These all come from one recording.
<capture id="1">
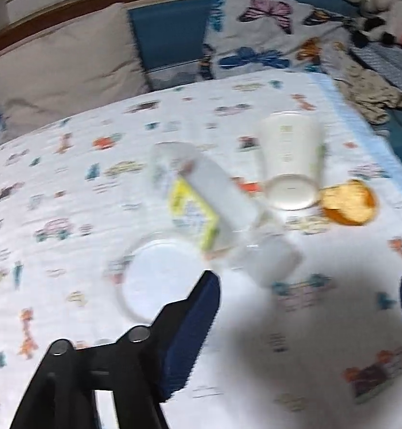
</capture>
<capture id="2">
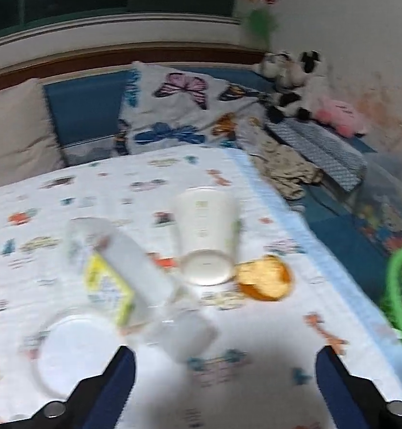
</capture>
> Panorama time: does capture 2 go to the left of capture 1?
no
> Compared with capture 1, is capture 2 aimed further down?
no
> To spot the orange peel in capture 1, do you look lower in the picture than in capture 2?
no
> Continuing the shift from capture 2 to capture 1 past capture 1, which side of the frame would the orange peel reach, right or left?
right
